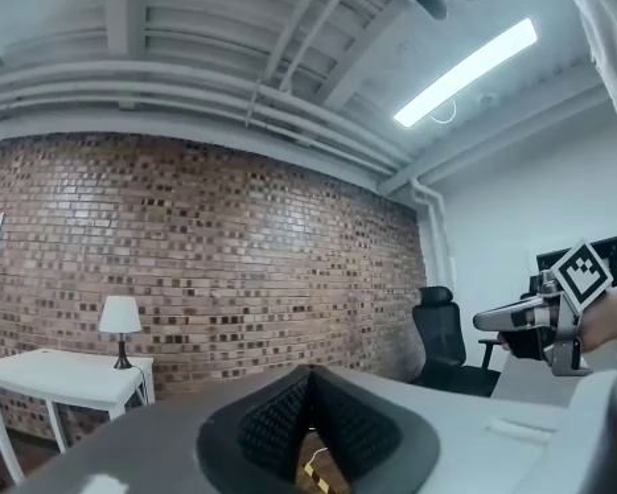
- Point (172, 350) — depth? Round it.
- 1.0 meters.
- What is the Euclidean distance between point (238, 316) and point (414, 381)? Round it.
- 2.2 meters.
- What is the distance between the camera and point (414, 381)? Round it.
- 1.9 meters.
